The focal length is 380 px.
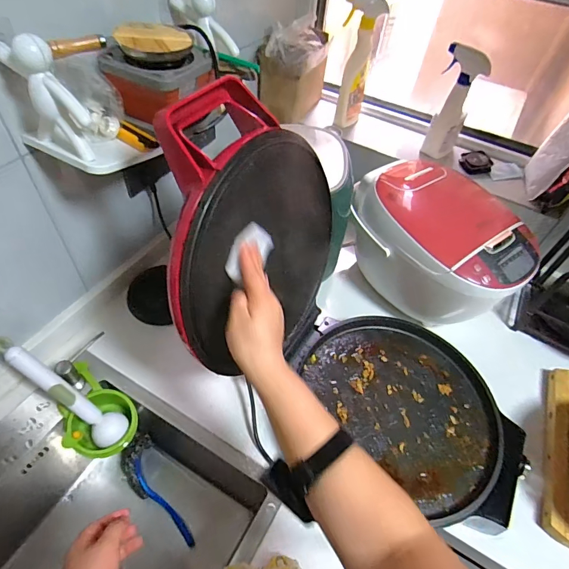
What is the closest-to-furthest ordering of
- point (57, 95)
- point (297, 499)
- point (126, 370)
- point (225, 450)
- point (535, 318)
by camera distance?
point (297, 499) < point (57, 95) < point (225, 450) < point (126, 370) < point (535, 318)

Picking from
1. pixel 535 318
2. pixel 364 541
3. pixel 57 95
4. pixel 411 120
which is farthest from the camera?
pixel 411 120

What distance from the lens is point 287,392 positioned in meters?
0.39

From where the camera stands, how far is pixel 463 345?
0.84m

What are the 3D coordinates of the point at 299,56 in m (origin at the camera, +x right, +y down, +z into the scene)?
(0.033, -0.519, 0.867)

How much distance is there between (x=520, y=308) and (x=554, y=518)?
411mm

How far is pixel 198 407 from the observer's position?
26.47 inches

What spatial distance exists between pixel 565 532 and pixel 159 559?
0.80 m

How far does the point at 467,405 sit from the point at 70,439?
25.85 inches

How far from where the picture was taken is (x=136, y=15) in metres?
0.59

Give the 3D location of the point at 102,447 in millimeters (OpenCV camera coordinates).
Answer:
(-302, 270, 633)

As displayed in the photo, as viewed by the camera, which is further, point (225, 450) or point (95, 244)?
point (95, 244)

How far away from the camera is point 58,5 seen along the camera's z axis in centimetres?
49.1

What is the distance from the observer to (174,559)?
0.87 m

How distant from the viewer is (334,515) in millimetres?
345

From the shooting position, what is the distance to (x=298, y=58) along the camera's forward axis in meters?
0.86

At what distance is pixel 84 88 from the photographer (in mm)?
515

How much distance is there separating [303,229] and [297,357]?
0.22 m

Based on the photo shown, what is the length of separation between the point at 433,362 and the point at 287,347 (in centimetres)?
28.3

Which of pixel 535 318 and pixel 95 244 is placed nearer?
pixel 95 244

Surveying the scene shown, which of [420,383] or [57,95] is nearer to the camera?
[57,95]

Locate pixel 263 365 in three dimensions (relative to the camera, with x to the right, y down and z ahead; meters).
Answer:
(-0.022, 0.083, 0.393)

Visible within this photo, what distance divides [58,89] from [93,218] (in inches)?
10.98
